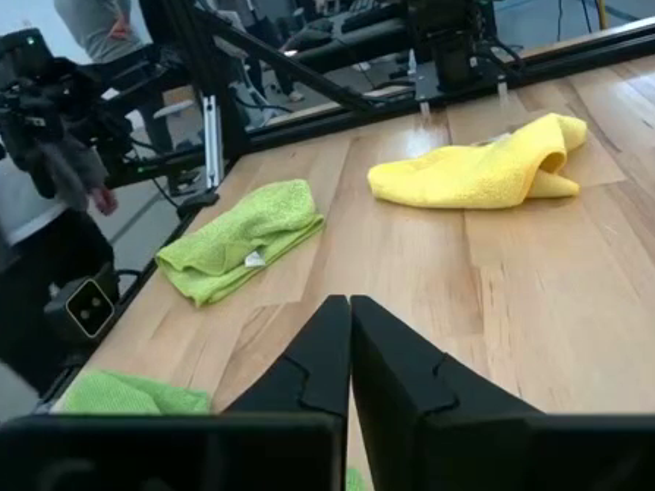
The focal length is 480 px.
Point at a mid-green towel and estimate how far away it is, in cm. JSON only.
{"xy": [274, 219], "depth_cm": 49.5}
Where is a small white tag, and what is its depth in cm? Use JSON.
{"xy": [255, 260], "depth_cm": 45.6}
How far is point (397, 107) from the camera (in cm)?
71.4
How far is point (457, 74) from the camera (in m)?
0.665
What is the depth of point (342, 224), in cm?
48.4
